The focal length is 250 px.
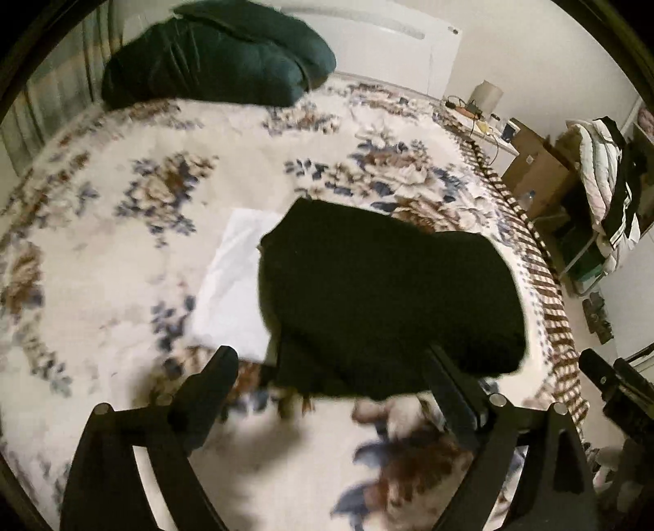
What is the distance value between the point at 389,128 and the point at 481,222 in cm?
36.8

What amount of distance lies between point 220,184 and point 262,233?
13.5 centimetres

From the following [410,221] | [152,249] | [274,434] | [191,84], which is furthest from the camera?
[191,84]

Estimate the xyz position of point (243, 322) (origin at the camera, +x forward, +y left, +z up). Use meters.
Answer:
(0.248, 0.088, -0.048)

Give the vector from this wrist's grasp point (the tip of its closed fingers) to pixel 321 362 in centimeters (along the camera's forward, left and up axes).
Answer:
(9.7, 0.6, -4.7)

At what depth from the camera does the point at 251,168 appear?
0.39m

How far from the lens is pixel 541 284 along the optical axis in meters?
0.38

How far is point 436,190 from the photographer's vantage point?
456 millimetres

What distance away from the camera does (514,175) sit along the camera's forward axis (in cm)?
111.0

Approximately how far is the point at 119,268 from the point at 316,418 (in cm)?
31.7

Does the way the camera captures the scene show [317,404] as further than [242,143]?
No

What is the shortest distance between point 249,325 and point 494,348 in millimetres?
263

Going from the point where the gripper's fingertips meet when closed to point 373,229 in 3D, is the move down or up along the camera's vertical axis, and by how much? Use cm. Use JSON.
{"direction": "up", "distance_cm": 9.3}

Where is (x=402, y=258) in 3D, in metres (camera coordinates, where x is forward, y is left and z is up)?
(0.274, -0.085, 0.021)

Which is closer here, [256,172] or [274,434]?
[274,434]

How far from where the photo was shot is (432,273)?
263 millimetres

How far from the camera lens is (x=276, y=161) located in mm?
411

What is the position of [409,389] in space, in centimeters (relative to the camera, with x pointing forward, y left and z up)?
(23.8, -8.9, -12.2)

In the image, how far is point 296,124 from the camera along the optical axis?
1.655 feet

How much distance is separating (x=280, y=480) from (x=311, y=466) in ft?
0.12

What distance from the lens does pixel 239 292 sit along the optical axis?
0.26 metres

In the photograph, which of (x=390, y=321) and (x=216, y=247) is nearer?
(x=390, y=321)

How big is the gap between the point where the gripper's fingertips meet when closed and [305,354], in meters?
0.11

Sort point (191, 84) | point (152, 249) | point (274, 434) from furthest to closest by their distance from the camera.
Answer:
point (191, 84) → point (152, 249) → point (274, 434)

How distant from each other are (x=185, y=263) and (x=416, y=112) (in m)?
0.88

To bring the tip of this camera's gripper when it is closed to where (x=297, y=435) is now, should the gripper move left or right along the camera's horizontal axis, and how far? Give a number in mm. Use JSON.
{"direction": "left", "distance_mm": 30}

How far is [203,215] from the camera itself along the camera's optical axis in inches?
12.68
